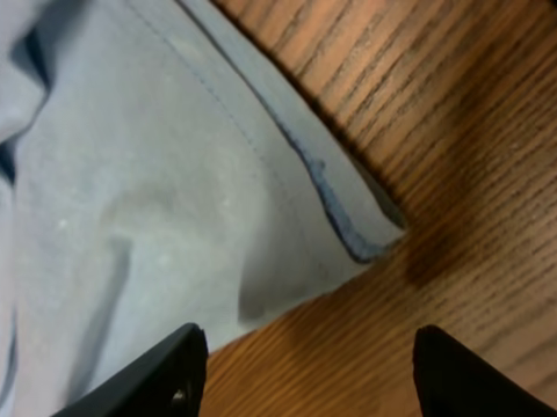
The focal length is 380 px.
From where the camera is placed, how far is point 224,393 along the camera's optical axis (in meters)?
0.154

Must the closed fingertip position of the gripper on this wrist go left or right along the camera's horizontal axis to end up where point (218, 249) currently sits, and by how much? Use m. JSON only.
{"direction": "left", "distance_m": 0.027}

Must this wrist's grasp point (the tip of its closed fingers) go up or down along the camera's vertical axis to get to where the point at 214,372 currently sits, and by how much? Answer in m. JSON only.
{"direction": "down", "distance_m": 0.031}

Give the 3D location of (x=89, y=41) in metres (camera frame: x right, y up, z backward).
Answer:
(-0.055, 0.049, -0.113)

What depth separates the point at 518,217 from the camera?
3.50 inches

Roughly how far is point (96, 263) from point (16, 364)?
0.101 m

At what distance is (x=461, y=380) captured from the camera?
0.065 m

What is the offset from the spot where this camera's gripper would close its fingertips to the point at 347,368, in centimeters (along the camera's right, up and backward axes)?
(1.6, -2.0, -3.2)

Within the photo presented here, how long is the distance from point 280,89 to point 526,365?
105 mm

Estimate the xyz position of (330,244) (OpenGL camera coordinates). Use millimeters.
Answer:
(15, -11, -111)

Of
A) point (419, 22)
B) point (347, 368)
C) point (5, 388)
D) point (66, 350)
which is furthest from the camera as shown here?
point (5, 388)

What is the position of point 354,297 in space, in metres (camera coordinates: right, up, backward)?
(0.024, -0.027, -0.115)

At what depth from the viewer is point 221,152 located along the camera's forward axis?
112 mm

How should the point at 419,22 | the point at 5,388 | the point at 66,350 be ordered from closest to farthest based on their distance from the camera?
the point at 419,22
the point at 66,350
the point at 5,388

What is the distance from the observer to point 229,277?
0.130m

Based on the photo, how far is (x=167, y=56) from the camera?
0.348 feet

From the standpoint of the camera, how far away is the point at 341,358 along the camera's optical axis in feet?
0.413

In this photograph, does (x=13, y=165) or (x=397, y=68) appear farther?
(x=13, y=165)

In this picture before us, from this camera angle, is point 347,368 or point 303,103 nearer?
point 303,103

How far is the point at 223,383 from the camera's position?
15.2 centimetres

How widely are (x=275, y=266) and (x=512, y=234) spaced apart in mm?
68

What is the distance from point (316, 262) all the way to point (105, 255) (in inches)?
3.24

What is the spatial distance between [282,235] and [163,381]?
0.055 m

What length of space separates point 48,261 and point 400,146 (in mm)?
140

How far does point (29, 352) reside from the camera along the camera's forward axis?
0.182 meters

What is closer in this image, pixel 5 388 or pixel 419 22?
pixel 419 22

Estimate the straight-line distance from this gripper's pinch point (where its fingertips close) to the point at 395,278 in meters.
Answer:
0.033
